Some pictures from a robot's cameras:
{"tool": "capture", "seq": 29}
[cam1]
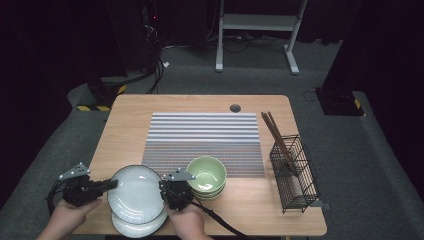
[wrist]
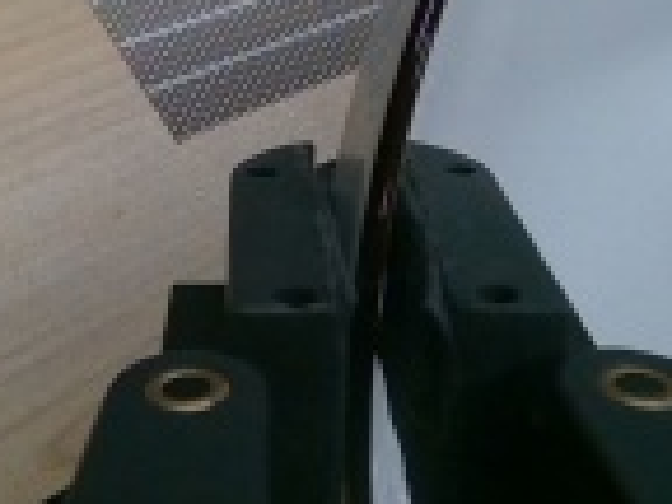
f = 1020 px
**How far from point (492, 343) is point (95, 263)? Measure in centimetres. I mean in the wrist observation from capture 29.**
12.6

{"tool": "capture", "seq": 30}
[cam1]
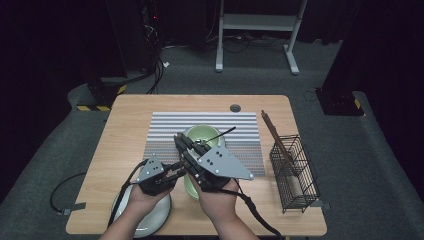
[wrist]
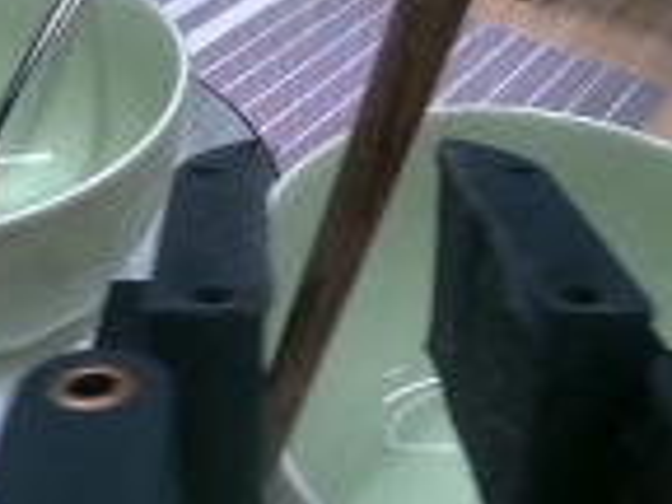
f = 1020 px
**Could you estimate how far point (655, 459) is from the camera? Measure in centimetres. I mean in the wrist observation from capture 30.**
7.2

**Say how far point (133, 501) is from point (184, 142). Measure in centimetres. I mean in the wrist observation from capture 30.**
25.1

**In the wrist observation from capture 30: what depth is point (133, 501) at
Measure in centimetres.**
5.9

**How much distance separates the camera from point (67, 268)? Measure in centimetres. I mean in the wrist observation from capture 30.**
22.0

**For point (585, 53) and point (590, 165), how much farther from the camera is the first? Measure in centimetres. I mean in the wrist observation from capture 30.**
17.9

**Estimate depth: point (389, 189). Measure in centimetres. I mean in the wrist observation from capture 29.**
9.3

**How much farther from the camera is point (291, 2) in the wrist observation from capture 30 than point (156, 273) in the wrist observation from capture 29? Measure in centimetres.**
21.4

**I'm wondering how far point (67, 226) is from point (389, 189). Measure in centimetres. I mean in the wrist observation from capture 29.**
11.3

